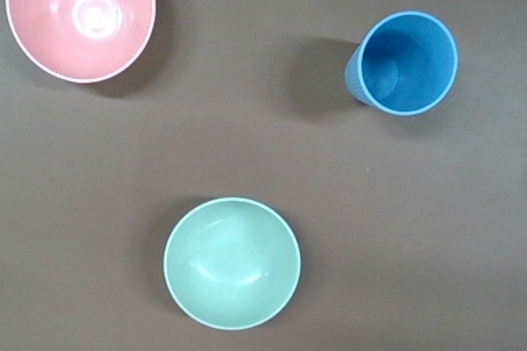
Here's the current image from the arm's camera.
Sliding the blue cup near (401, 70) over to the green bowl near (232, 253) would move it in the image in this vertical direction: down.
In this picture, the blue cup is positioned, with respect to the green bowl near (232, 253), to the right.
